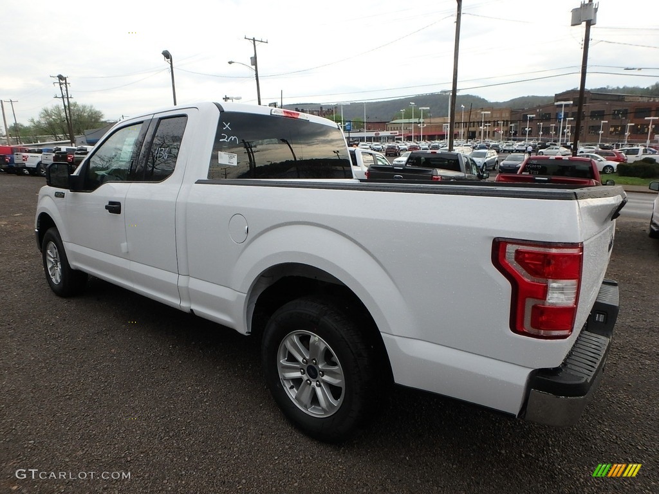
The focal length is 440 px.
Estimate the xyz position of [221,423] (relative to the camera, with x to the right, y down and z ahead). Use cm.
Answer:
(-68, 112, 277)

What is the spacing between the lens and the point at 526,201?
1738 mm

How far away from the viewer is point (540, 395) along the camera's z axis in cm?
181

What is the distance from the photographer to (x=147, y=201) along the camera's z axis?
339cm

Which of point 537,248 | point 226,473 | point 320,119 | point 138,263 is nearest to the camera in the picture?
point 537,248

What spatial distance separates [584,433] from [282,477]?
1860mm

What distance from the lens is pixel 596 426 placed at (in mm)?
2762

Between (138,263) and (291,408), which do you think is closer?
(291,408)

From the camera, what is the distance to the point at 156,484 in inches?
88.8

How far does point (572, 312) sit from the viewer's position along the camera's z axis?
5.81 feet

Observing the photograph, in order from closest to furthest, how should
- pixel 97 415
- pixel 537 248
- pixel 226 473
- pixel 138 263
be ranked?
pixel 537 248 < pixel 226 473 < pixel 97 415 < pixel 138 263

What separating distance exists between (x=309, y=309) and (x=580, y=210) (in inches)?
55.0

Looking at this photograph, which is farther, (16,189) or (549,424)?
(16,189)

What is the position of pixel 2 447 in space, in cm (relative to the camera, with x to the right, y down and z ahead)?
(-188, 115, 252)

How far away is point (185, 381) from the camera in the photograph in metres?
3.28

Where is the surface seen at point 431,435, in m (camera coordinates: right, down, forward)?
(0.62, 1.15, 2.67)

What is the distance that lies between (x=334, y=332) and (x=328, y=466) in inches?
29.5

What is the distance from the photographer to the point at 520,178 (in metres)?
9.15

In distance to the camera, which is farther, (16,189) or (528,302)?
(16,189)

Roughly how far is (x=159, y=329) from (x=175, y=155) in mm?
1802

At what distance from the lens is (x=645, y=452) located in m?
2.52

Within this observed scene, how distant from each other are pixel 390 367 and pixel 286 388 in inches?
27.2

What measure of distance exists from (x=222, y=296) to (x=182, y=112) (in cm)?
152
